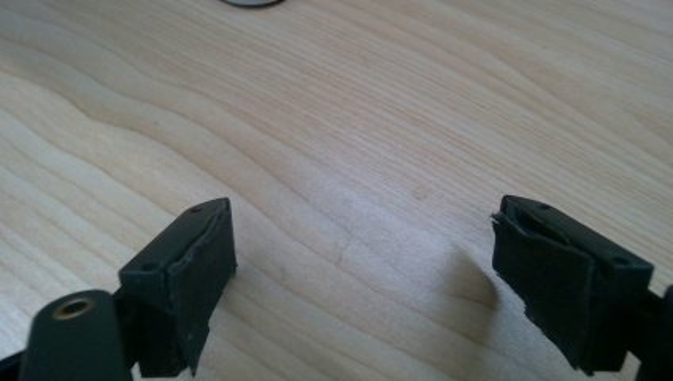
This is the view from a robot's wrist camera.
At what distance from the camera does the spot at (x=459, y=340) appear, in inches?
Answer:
3.8in
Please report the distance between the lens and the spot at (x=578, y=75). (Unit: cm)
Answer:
15.3cm
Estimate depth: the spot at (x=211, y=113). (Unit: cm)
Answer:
13.3cm
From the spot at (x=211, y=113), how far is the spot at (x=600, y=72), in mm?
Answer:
171mm
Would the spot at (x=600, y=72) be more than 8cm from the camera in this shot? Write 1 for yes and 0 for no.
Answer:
1
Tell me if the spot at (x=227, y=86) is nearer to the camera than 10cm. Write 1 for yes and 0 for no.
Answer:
0
